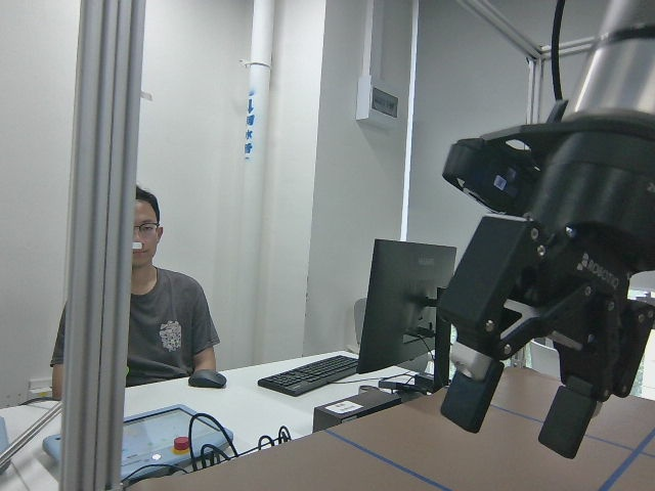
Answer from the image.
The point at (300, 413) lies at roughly 46 in from the camera.
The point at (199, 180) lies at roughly 102 in from the camera.
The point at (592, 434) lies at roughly 37 in from the camera.
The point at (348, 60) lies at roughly 102 in from the camera.
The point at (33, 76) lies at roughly 77 in from the camera.
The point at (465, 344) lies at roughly 12 in from the camera.
